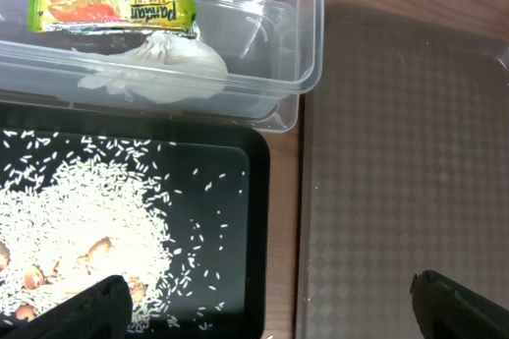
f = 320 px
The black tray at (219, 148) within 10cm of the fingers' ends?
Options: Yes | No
No

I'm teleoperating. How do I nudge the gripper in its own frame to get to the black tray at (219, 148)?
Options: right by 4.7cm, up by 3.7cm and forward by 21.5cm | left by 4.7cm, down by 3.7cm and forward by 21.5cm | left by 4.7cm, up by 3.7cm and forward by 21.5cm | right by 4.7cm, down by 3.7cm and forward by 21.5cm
left by 4.7cm, down by 3.7cm and forward by 21.5cm

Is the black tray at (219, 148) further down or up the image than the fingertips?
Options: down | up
up

